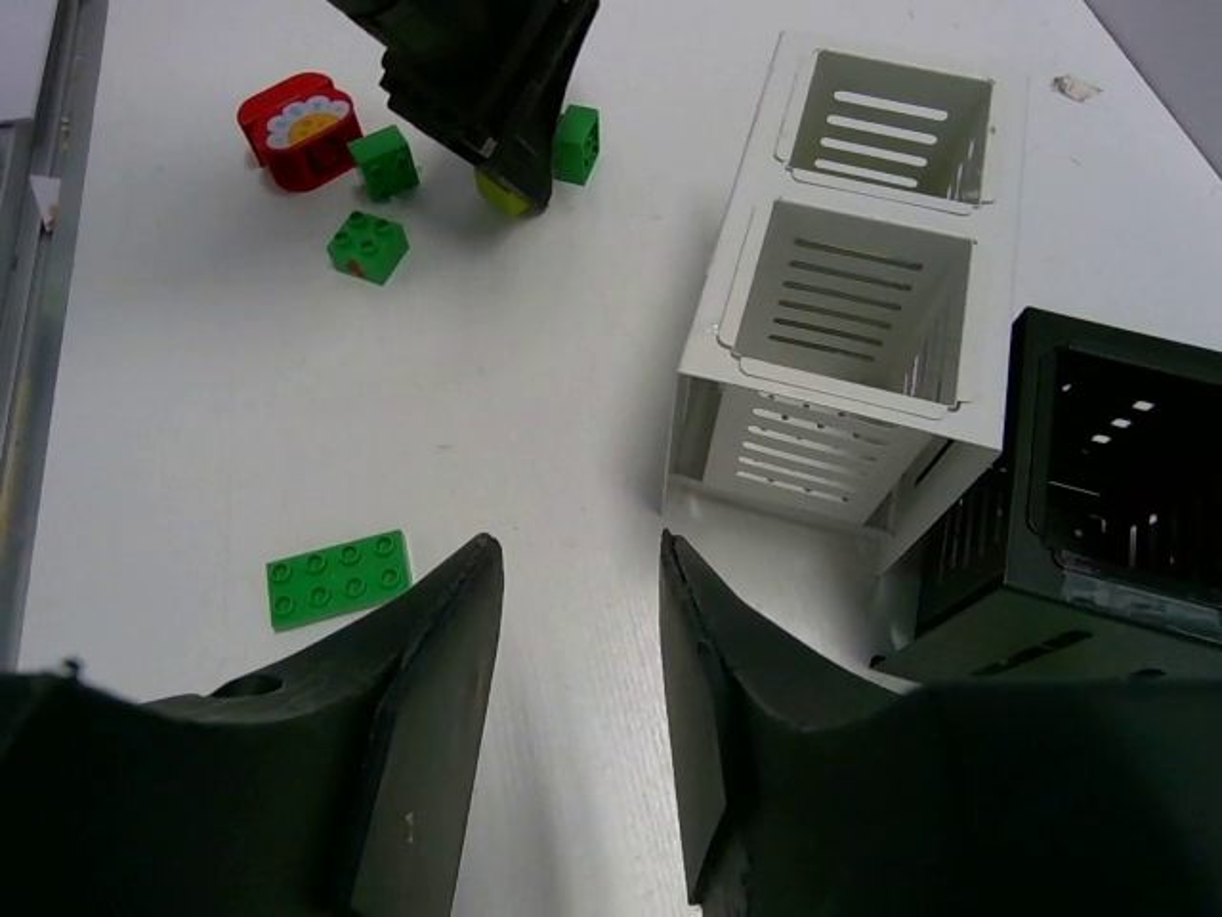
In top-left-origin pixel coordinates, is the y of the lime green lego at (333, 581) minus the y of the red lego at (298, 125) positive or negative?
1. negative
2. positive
2
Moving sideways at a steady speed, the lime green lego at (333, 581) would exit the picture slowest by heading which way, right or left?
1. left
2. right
2
